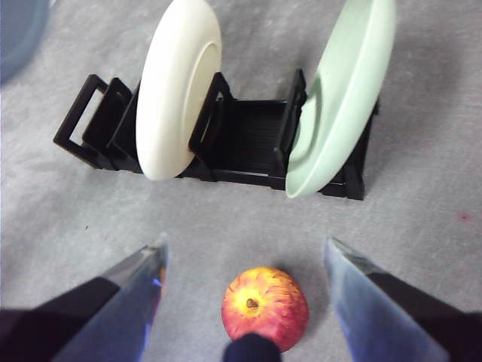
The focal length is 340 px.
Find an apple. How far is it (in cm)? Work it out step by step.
Pixel: (263, 308)
Opposite edges: (224, 296), (308, 317)
Size in the image = sqrt((308 - 224)**2 + (317 - 296)**2) = 87 px
Actual size ~ 7.3 cm
Distance = focal length * actual size / size in the image = 340 * 7.3 / 87 = 28.5 cm
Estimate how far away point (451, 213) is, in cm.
30.9
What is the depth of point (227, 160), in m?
0.424
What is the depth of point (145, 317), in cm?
10.9
